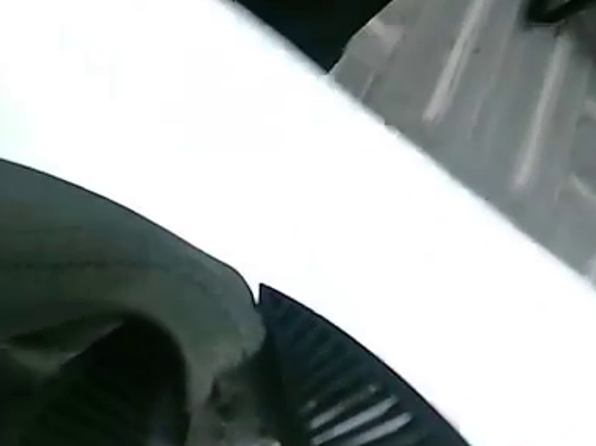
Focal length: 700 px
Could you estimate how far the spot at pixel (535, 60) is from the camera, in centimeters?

Estimated at 158.2 centimeters.

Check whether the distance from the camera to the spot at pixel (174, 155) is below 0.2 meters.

No.

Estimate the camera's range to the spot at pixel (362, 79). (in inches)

Looks like 53.0 inches.

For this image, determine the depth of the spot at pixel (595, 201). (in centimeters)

I'd estimate 151.3 centimeters.

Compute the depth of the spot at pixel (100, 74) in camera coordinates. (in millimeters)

It's about 297 millimeters away.

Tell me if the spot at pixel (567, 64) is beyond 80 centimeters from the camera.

Yes.

